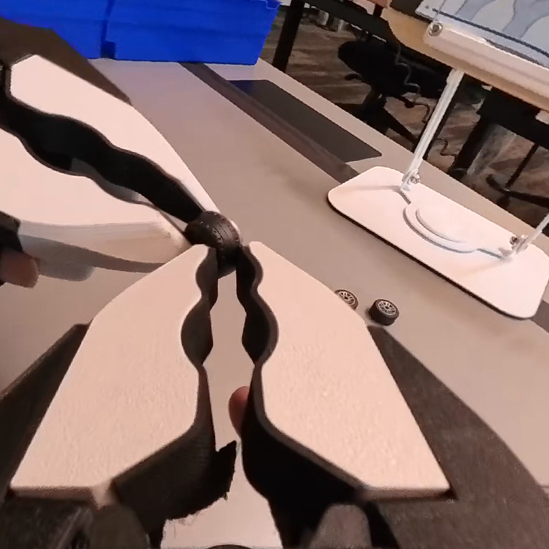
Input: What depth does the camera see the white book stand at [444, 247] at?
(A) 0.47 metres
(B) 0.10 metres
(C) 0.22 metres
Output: A
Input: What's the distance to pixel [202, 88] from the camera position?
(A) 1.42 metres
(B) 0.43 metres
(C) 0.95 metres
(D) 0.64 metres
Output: D
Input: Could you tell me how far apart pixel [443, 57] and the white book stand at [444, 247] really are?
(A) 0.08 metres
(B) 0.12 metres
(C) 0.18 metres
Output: C
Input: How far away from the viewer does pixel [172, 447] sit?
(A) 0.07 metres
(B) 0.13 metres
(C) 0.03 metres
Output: A
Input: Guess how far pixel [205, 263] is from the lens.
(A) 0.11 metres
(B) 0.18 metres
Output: A
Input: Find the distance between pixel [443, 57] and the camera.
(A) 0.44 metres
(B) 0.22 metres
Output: A
